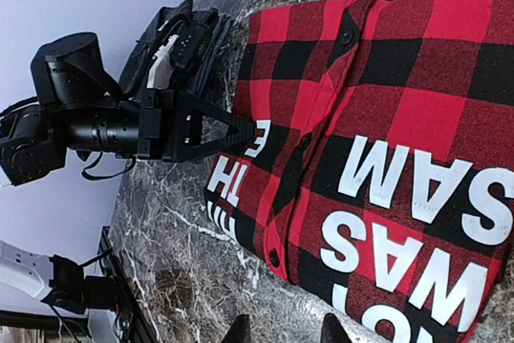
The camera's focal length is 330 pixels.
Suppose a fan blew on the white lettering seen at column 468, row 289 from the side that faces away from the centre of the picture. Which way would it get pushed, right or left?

left

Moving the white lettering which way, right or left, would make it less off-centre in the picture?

left

